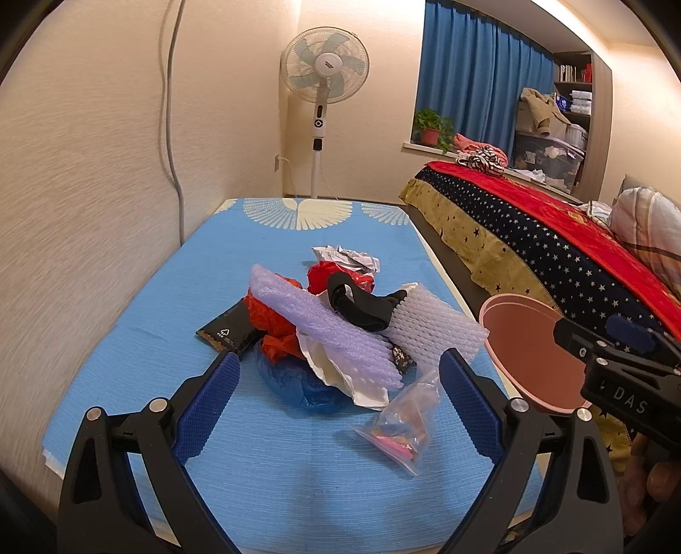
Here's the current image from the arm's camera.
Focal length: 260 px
Estimate the extra distance from the camera to the spot at [439, 102] compared with the spot at [208, 196]. Tell me briefly.
130 cm.
Depth of the spot at [461, 122] from the viewer? Answer in a sentence.
The depth is 189 cm.
depth from camera for the spot at [212, 225]
Answer in a sentence.
Its depth is about 49 cm.
